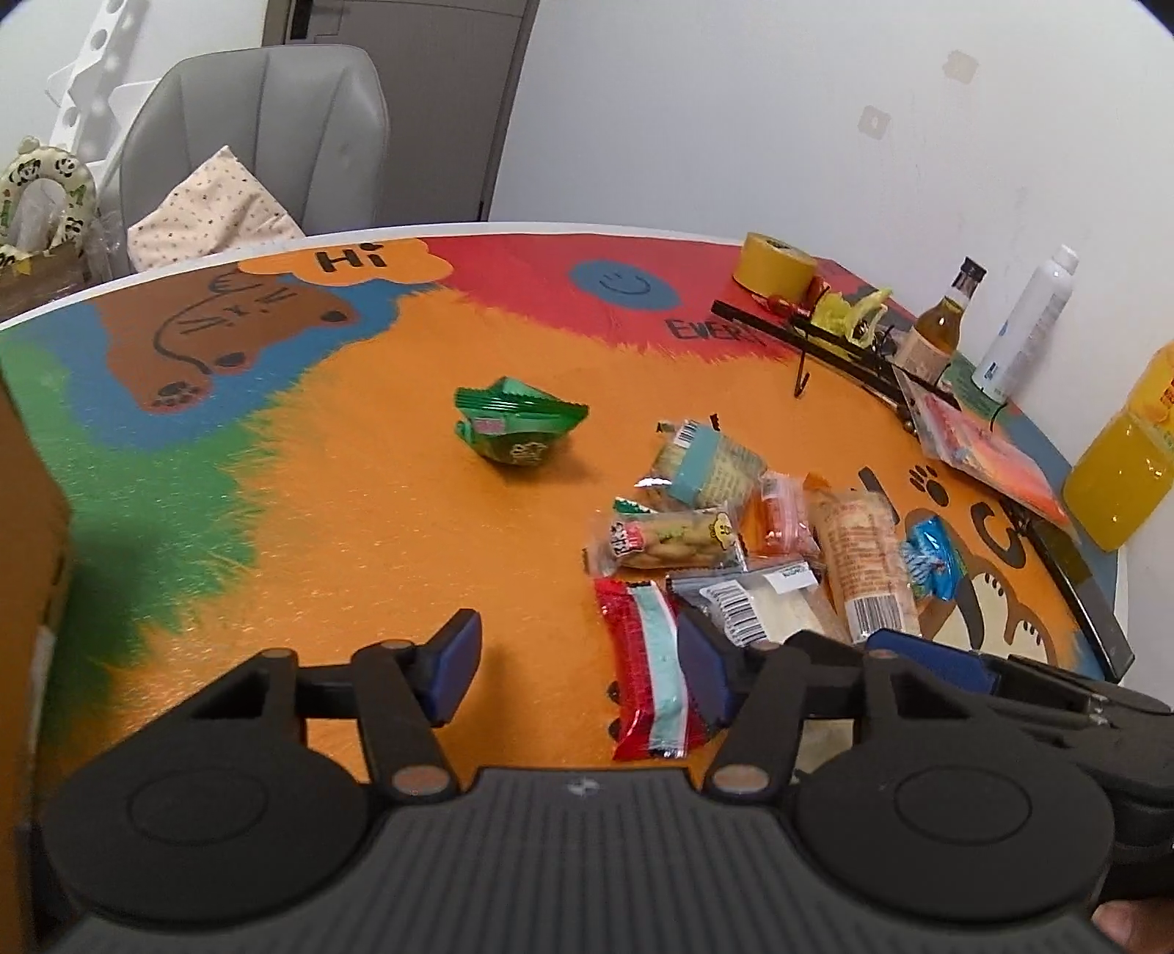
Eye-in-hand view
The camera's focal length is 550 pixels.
<question>If things can only be pushed rightward in the camera's view, which of the long biscuit pack at pixel (x=870, y=562) or the peanut packet at pixel (x=672, y=540) should be pushed to widen the gap between them?</question>
<answer>the long biscuit pack</answer>
<question>Which half of the photo would you search to find the long biscuit pack at pixel (x=870, y=562), right or left?</question>
<answer>right</answer>
<question>Seen from the camera, does reaching the blue-topped cracker pack at pixel (x=709, y=467) from its left put the hand between the green packet at pixel (x=518, y=430) and the blue-topped cracker pack at pixel (x=709, y=467)?</question>
<answer>yes</answer>
<question>Scanning the photo from the right edge inward, does the blue-topped cracker pack at pixel (x=709, y=467) show up later than the green packet at pixel (x=518, y=430)?</question>
<answer>no</answer>
